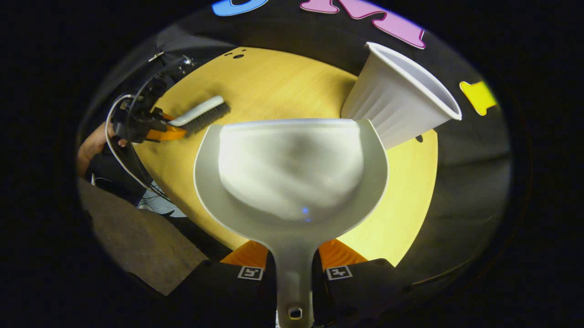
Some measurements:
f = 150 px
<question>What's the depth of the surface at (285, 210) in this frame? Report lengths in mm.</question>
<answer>150 millimeters</answer>
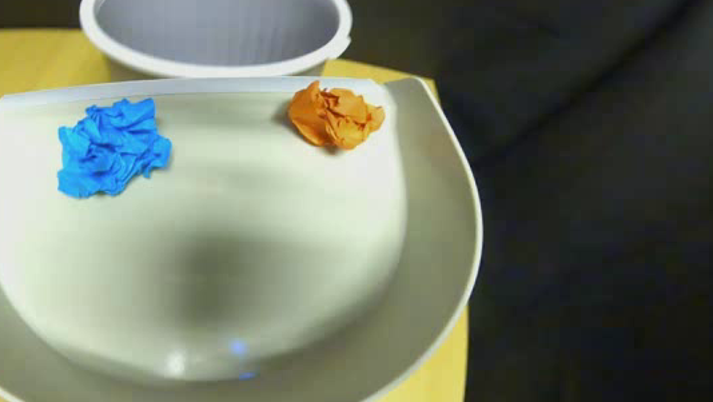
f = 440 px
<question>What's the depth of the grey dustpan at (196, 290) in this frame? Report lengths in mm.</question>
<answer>147 millimeters</answer>
